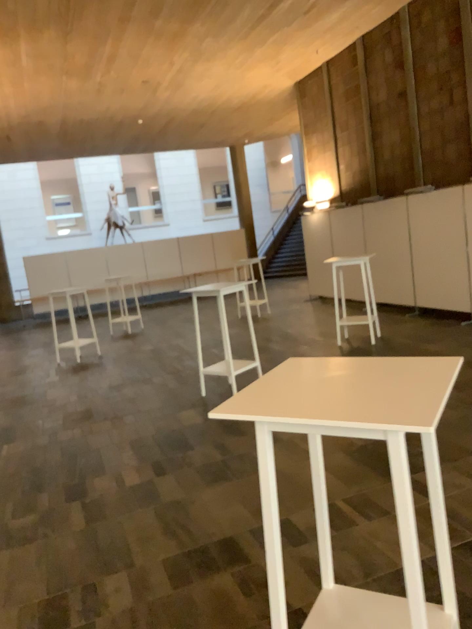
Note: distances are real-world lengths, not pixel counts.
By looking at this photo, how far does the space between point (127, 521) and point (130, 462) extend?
910mm

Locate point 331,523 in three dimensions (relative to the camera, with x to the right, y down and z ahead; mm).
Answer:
(526, 1170, 2869)

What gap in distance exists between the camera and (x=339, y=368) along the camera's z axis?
1664mm

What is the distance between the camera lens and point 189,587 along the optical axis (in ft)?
8.43

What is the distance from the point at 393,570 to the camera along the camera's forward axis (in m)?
2.50

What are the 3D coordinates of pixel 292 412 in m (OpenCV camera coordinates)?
(0.15, 0.27, 1.37)

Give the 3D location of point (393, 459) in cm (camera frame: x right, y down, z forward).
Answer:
(40, 38, 133)

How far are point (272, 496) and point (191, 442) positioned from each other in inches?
116

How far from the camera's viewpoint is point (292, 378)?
1661mm

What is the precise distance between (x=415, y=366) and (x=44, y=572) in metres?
2.36

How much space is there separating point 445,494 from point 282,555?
1022 millimetres

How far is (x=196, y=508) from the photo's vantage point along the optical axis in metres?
3.28

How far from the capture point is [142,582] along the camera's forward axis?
2658 millimetres

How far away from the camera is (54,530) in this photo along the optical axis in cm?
328

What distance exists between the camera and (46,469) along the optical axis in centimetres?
425

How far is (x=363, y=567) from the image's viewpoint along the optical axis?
8.25 feet
